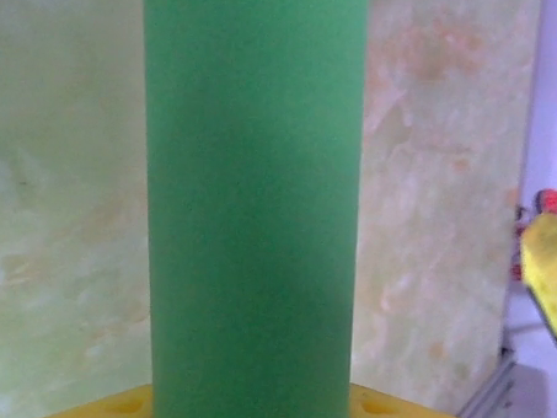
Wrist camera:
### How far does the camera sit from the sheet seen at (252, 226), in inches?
2.1 inches

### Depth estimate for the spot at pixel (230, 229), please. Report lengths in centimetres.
5.3 centimetres

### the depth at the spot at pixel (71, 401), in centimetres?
15.6 centimetres

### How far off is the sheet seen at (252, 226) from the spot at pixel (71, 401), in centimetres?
13.8 centimetres

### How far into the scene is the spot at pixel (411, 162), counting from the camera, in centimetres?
32.4 centimetres

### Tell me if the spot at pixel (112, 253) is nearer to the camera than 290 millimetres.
yes

